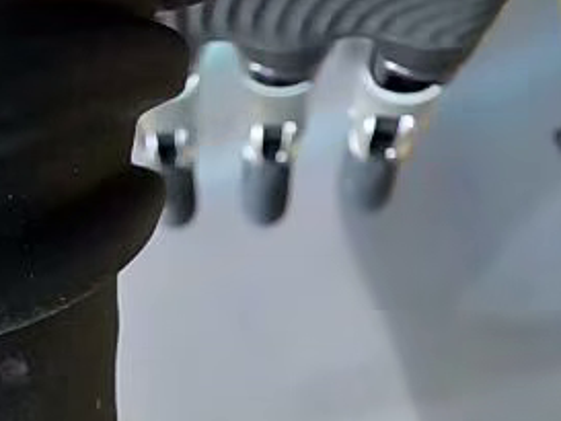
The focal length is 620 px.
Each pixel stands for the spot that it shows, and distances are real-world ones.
Input: how far between the spot at x=163, y=99 and the spot at x=114, y=140
Output: Measured point to point, the spot at x=163, y=99 and the spot at x=114, y=140 are 0.9 centimeters apart.
Input: how far between the spot at x=58, y=152 and the spot at x=479, y=29
Output: Measured point to point, the spot at x=58, y=152 and the spot at x=479, y=29 are 8.8 centimeters apart.
Input: how far between the spot at x=93, y=389 and the spot at x=136, y=220
Output: Measured point to point, the spot at x=93, y=389 and the spot at x=136, y=220 are 2.4 centimeters apart.
Input: From this vantage point, how far off is the spot at x=114, y=140?
Output: Measured from the camera, the spot at x=114, y=140 is 6.6 centimeters away.
Input: If I'm looking through this camera, how far away is the spot at x=58, y=152?
Output: From where the picture was taken, the spot at x=58, y=152 is about 5.9 centimeters away.
Input: Please tell me the depth of the spot at x=93, y=389 as seen from the camera.
Output: The estimated depth of the spot at x=93, y=389 from the camera is 7.6 centimeters.
Input: How far does the spot at x=136, y=220 lie from the point of view of this shot?
Output: Measured from the camera, the spot at x=136, y=220 is 7.2 centimeters away.
